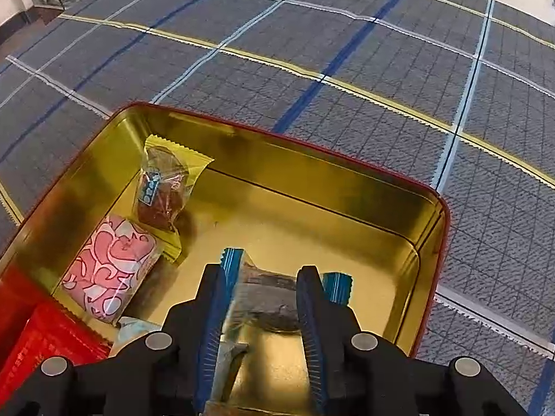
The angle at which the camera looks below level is 58 deg.
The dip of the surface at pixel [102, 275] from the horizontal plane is 17 deg.
